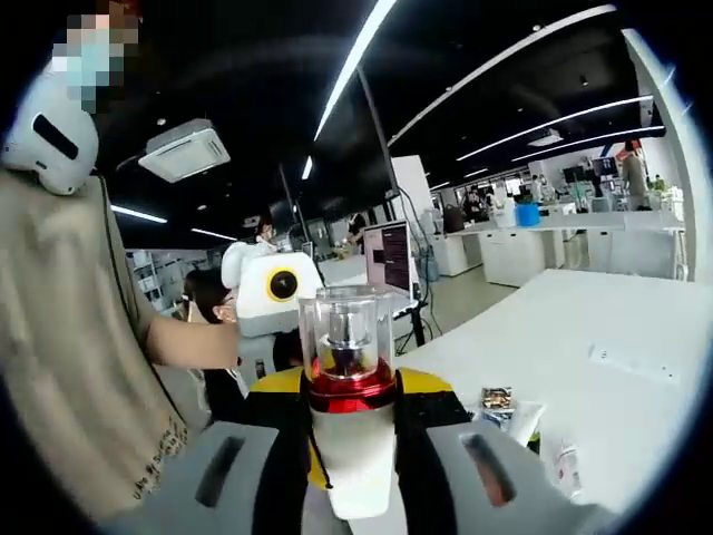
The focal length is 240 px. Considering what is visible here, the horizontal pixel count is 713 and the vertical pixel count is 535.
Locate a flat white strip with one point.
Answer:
[628, 362]

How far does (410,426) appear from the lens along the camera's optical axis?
2.47 inches

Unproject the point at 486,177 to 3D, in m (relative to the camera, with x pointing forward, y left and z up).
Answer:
(4.984, -3.343, 2.256)

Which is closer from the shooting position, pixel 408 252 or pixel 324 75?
pixel 408 252

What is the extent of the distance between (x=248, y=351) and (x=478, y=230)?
333.9 centimetres

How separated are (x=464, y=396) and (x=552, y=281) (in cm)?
71.9

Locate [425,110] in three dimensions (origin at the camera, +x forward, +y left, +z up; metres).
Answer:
(2.758, -1.023, 2.265)

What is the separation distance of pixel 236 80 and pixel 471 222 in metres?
4.031

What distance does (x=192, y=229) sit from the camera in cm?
457.9

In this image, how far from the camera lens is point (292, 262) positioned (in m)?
0.173

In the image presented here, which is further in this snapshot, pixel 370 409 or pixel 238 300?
pixel 238 300

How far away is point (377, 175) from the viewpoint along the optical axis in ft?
1.656

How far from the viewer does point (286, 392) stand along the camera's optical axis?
0.081 m

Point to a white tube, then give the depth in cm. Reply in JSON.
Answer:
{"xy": [518, 421], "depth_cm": 25.5}

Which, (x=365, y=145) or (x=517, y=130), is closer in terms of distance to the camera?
(x=365, y=145)

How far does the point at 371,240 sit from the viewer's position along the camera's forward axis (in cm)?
88.2

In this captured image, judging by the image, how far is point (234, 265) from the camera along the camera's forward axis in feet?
0.581

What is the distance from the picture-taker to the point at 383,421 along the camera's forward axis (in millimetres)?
83

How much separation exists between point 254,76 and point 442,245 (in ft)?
11.422
